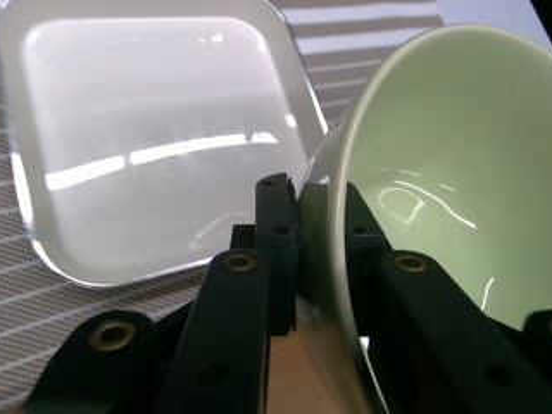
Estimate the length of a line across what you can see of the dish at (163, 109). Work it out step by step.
Real span ≈ 15.7 cm
Edges: (12, 150), (316, 105)
Span in the image = sqrt((316 - 12)^2 + (150 - 105)^2) = 307 px
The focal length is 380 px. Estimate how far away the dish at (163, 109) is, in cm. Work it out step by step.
Depth = focal length * real span / span in the image = 380 * 15.7 / 307 = 19.4 cm
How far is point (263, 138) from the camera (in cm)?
21.4
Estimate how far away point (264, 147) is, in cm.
21.3
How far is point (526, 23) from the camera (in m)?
0.36
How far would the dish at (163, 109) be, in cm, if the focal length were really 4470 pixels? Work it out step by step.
Depth = focal length * real span / span in the image = 4470 * 15.7 / 307 = 228.6 cm
